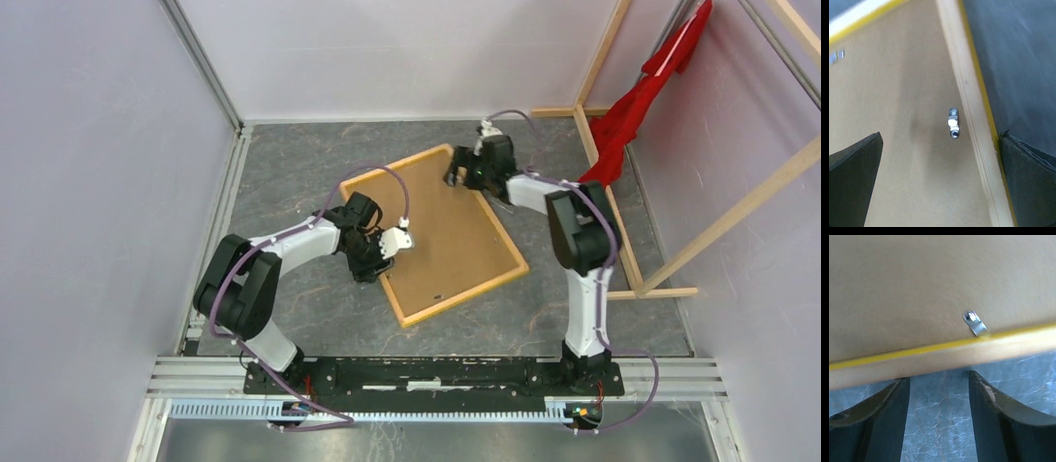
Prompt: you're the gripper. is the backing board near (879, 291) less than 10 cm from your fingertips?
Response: Yep

